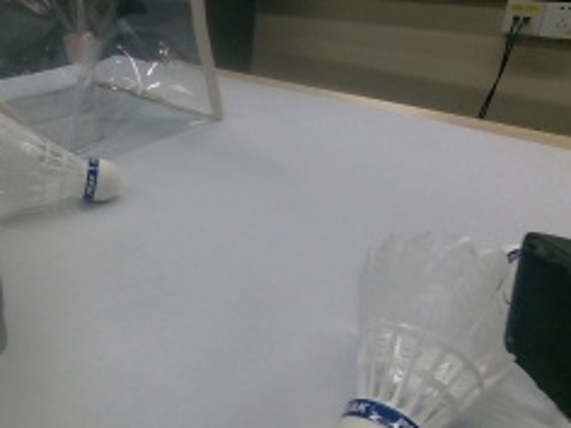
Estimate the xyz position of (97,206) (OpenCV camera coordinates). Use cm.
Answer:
(-11.5, -0.4, 31.0)

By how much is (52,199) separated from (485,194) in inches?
10.52

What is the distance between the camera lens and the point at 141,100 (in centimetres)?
48.5

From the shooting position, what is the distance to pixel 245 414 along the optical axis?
0.588 ft

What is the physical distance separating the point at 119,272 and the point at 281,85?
0.383 meters

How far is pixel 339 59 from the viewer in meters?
1.632

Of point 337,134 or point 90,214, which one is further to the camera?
point 337,134

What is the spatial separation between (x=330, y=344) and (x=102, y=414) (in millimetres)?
92

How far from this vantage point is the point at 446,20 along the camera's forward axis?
144.7 cm

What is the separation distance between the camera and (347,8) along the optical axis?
156.1 centimetres

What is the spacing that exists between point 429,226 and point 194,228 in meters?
0.131

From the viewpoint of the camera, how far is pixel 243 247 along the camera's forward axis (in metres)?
0.277

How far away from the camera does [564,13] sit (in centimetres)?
131.1

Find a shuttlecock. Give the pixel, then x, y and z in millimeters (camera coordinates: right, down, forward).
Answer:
(422, 349), at (39, 40, 162)

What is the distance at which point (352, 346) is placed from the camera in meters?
0.214

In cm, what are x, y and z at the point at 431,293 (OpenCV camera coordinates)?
(4.4, 2.4, 16.9)

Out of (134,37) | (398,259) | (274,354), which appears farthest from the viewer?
(134,37)

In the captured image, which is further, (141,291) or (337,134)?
(337,134)
